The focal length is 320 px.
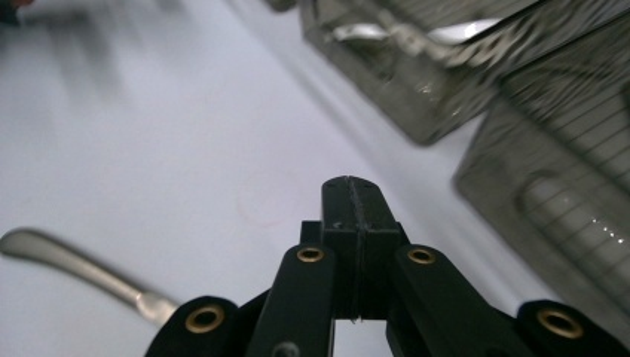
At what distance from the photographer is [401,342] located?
0.066 m

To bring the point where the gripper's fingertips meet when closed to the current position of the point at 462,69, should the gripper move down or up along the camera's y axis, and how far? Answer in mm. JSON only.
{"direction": "up", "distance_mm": 60}

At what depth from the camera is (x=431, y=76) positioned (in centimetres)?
15.9

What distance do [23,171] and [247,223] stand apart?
176 millimetres

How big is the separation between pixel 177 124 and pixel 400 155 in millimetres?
161

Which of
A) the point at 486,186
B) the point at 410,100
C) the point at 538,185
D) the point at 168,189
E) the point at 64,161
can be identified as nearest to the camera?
the point at 538,185

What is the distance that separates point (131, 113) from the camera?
0.248 metres

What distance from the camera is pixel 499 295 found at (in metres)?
0.156

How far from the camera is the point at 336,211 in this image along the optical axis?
0.268 feet

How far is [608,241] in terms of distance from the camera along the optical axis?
16.0cm

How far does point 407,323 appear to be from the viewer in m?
0.065

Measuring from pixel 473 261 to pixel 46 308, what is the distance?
0.230 metres

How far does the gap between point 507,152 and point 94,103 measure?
291 millimetres

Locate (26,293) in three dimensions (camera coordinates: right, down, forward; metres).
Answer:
(-0.163, 0.065, 0.181)

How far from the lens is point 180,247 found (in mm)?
186

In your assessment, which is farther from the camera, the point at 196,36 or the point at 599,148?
the point at 196,36

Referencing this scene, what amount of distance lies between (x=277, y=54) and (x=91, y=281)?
0.673ft

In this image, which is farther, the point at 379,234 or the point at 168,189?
the point at 168,189

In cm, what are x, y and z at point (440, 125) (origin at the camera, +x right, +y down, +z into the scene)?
(7.5, -3.1, 19.2)

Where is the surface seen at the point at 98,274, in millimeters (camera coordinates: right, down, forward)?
(-121, 54, 180)

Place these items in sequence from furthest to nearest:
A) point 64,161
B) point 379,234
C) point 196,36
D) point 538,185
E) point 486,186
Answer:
point 196,36
point 64,161
point 486,186
point 538,185
point 379,234

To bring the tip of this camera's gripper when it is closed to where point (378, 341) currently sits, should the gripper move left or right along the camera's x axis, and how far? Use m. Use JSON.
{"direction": "right", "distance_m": 0.021}

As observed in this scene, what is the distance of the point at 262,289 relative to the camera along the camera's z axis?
0.169m

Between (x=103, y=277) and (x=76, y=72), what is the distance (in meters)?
0.203

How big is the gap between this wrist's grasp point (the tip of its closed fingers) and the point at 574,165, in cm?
8.3

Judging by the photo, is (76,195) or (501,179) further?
(76,195)

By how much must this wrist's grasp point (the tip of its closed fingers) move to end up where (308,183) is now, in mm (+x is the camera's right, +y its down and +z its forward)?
(-13, -3, 87)
